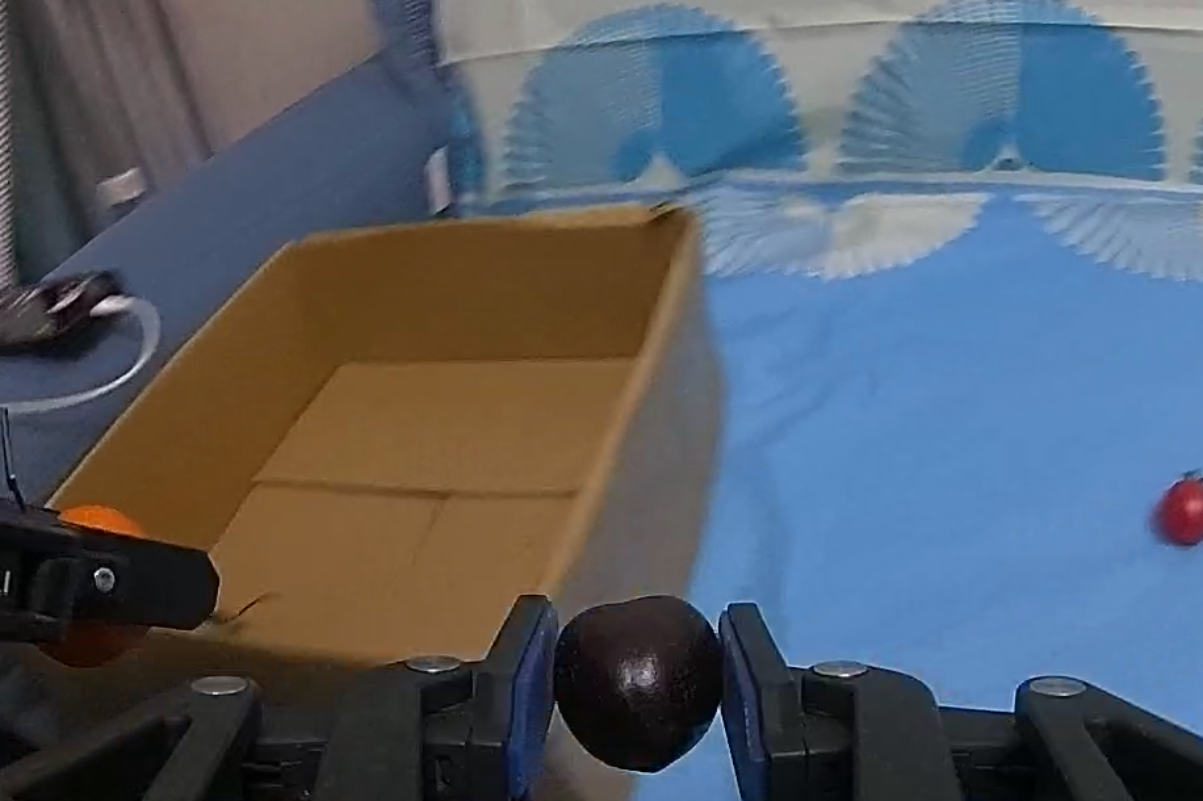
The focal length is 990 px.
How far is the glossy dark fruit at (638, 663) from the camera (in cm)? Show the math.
True span ≈ 2.3 cm
Edges: (638, 599), (638, 770)
Span in the image = 770 - 599 = 171 px
Distance from the camera = focal length × true span / span in the image = 990 × 2.3 / 171 = 13.3 cm
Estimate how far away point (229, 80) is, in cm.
118.2
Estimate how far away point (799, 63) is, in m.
0.770
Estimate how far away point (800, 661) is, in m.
0.438
